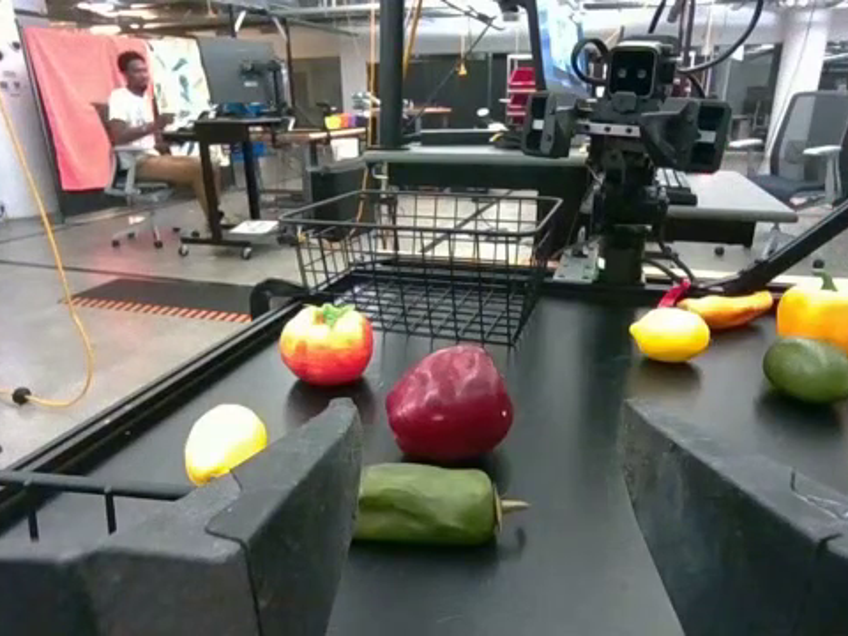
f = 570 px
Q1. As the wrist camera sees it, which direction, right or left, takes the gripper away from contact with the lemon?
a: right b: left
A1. a

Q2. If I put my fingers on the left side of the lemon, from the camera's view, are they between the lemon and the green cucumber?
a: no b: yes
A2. a

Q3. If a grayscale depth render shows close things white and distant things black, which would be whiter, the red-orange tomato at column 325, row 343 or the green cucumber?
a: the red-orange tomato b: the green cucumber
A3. b

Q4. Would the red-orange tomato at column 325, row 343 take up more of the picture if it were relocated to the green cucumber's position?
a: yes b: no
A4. a

